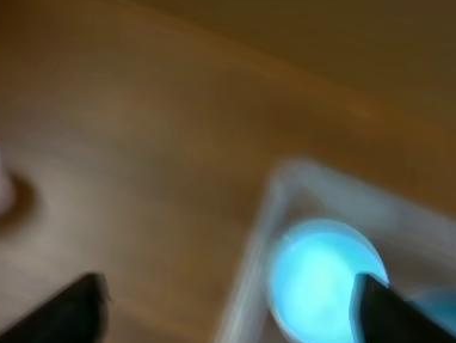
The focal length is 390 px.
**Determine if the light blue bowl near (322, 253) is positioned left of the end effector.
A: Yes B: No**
B: No

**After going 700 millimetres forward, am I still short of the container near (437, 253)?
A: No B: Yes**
A: No

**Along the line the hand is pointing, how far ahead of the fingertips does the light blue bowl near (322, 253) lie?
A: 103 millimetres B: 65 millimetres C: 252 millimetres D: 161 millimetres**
C: 252 millimetres

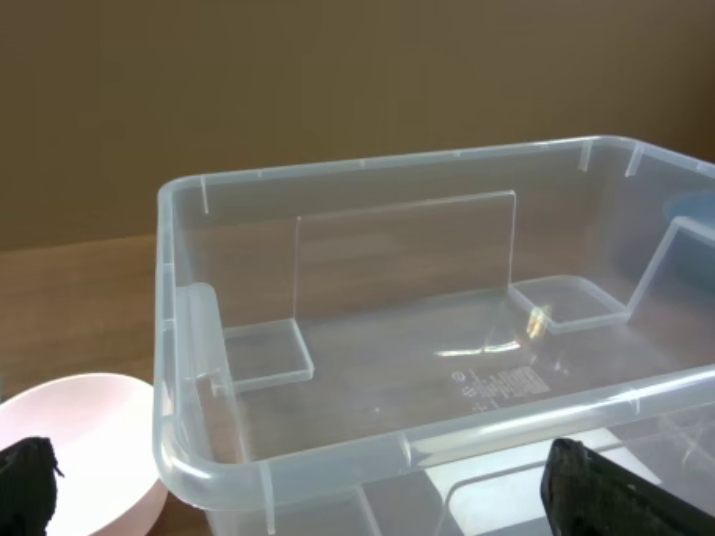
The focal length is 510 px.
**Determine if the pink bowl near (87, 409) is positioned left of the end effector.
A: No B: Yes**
B: Yes

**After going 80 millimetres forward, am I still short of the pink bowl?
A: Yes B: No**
A: Yes

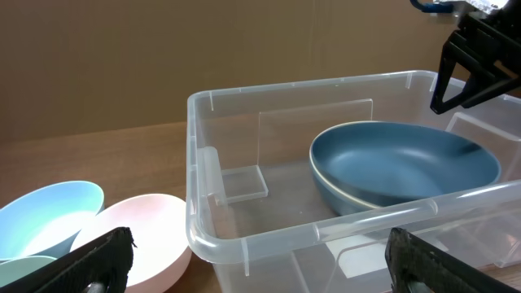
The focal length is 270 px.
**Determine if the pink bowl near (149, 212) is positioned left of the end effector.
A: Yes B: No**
A: Yes

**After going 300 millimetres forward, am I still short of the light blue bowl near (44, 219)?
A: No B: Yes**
A: No

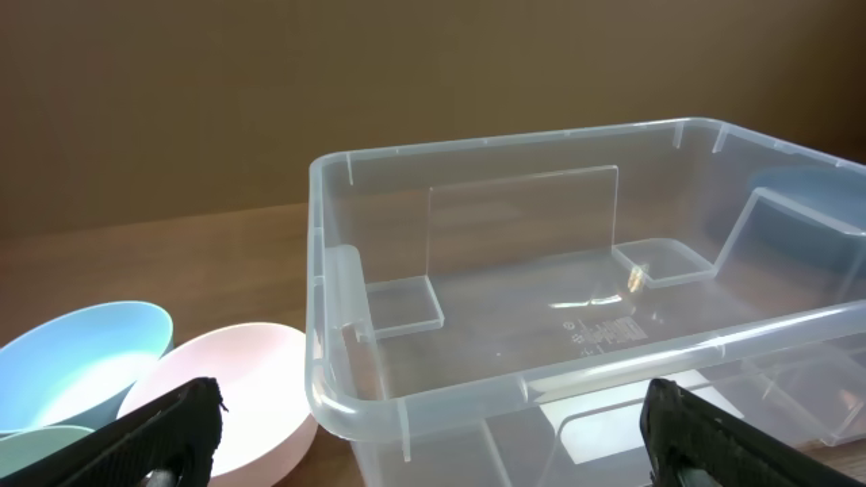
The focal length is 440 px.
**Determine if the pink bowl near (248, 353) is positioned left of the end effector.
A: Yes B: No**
A: Yes

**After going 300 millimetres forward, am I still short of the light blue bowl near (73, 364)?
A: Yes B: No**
B: No

